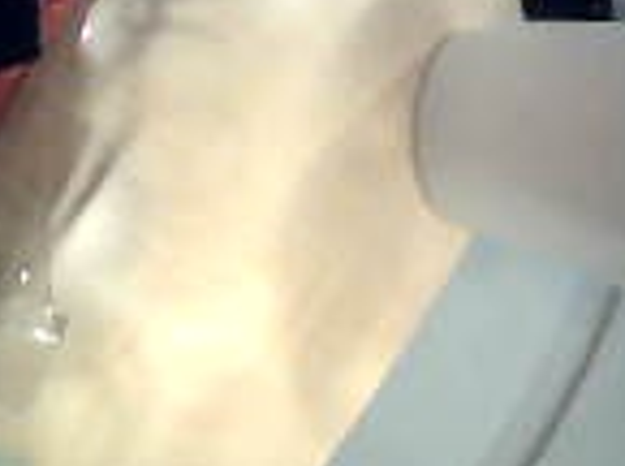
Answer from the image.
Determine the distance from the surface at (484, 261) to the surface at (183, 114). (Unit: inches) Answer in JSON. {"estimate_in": 29.5}
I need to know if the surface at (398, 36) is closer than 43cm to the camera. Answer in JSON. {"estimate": true}
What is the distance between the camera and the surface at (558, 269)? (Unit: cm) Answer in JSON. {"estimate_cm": 58.7}
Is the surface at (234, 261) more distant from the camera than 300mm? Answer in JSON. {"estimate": false}
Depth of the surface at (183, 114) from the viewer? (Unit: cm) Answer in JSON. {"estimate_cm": 13.2}
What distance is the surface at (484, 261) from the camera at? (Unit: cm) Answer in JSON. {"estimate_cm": 70.6}
